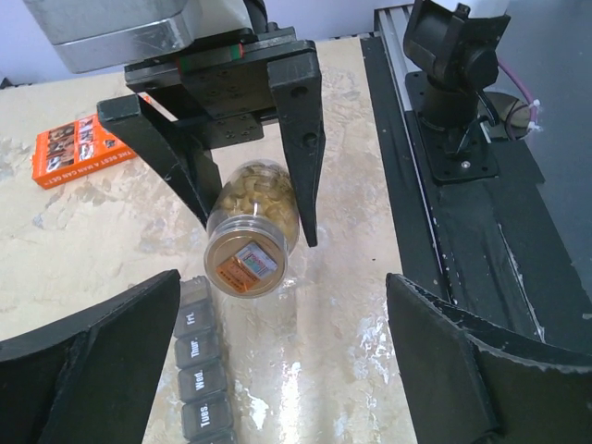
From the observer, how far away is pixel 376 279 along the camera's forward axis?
35.7 centimetres

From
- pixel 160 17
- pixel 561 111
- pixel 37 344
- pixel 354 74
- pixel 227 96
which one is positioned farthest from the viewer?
pixel 354 74

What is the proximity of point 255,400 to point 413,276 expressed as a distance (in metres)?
0.187

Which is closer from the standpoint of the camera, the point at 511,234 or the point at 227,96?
the point at 227,96

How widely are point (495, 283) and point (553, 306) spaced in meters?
0.048

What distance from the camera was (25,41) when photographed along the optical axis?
659 millimetres

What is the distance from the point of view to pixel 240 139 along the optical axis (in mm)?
244

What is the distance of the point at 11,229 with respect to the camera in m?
0.468

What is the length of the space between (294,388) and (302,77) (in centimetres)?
26.1

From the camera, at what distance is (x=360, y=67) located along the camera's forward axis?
554mm

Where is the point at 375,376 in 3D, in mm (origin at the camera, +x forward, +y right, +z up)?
(308, 63, -130)

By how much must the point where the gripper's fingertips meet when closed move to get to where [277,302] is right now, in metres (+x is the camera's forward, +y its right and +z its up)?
(0.211, -0.017, -0.052)

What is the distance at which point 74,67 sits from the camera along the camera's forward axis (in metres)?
0.111

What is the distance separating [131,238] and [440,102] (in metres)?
0.392

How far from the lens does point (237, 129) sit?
22.3cm

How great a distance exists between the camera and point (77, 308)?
0.388 m

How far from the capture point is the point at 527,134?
1.377 ft

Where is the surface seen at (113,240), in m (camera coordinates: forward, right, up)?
(0.434, -0.228, -0.018)

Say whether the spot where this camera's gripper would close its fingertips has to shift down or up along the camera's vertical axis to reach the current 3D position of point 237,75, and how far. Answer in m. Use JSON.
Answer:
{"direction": "up", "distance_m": 0.091}

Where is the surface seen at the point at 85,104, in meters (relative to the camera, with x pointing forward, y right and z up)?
(0.608, -0.369, 0.206)

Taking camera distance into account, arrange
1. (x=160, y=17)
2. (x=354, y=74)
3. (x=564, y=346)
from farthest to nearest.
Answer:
(x=354, y=74) > (x=564, y=346) > (x=160, y=17)

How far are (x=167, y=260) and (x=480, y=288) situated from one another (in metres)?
0.326

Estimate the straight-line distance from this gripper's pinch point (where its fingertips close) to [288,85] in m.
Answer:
0.083

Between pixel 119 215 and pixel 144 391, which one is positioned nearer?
pixel 144 391

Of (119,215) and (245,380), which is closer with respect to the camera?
(245,380)

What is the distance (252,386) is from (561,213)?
0.344 m

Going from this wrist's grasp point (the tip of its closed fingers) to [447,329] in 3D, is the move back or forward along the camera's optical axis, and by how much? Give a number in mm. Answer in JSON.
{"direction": "back", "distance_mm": 59}
